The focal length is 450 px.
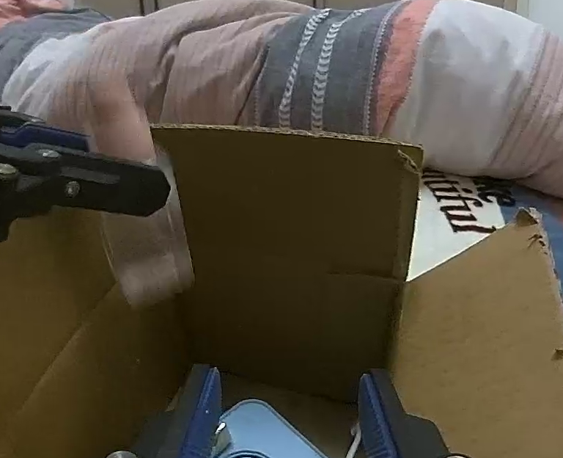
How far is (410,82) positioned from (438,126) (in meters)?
0.063

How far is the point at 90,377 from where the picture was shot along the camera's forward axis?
196mm

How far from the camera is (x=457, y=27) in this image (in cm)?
46.1

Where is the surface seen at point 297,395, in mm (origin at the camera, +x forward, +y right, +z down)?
(277, 11, 107)

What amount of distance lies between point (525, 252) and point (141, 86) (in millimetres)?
566

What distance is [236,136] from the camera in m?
0.191

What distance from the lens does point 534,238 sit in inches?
5.65

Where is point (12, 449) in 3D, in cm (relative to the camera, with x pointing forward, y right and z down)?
(14.4, -11.0, 8.7)

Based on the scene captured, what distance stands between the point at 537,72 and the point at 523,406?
47.4 centimetres

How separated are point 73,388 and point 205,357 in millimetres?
119

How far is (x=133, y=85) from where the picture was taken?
1.926 ft

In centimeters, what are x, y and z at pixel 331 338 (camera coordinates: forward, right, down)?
(24.0, 2.7, 5.9)

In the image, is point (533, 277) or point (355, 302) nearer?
point (533, 277)

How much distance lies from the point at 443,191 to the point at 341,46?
214 mm

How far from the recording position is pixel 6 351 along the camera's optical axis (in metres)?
0.149

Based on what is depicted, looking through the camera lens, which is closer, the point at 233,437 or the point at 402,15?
the point at 233,437

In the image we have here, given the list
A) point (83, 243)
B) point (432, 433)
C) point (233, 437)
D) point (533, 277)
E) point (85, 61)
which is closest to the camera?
point (432, 433)

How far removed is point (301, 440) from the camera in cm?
21.5

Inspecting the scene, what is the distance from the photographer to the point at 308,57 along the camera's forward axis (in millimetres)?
518

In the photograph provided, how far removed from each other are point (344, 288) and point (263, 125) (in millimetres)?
393

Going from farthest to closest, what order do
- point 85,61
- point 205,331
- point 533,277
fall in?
point 85,61
point 205,331
point 533,277

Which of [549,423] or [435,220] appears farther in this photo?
[435,220]

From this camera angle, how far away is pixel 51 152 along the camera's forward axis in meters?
0.124
